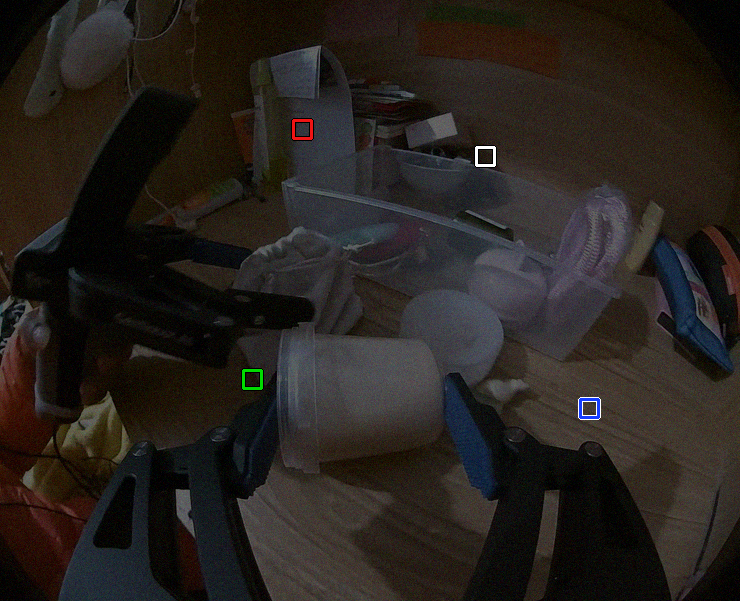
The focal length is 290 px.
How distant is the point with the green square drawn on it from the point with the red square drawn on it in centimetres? 35.8
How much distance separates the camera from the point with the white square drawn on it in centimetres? 34.7
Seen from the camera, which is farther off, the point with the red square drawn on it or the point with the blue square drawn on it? point with the red square drawn on it
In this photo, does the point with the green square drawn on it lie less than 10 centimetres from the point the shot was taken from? no
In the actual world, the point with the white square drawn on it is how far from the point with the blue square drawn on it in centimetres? 35.5
